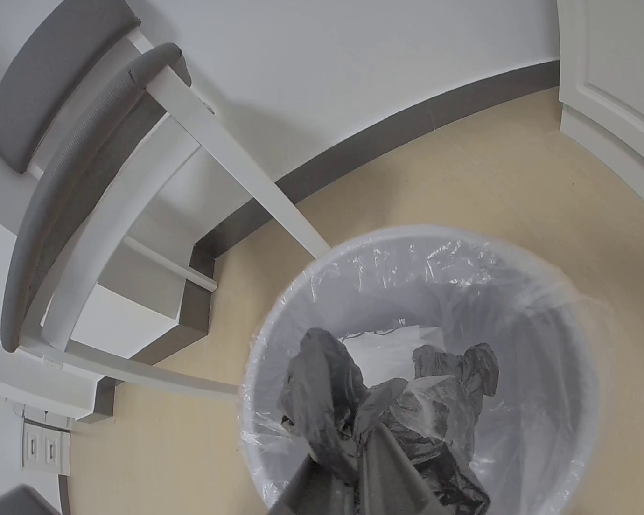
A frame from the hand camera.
- The surface at (568, 268) closer than 0.6 m to the lens? Reply YES or NO.
- YES.
- What depth does the camera see the surface at (237, 288) at, in metres? Reply in plain English.
- I'd estimate 0.661 m.
- Give me the depth of the surface at (181, 386). Measure in metres. Reply in plain English.
- Depth: 0.344 m.
- how far apart the surface at (568, 268) and the surface at (181, 386)
Measure in metres. Reply in plain English.
- ~0.669 m
- Tell me the distance from the viewpoint to the surface at (434, 114). Measure in metres. Reply in plain English.
- Roughly 0.581 m.
- Please estimate how far the surface at (479, 200) lies from the surface at (237, 288). Measure in metres. Reply in plain English.
- 0.629 m
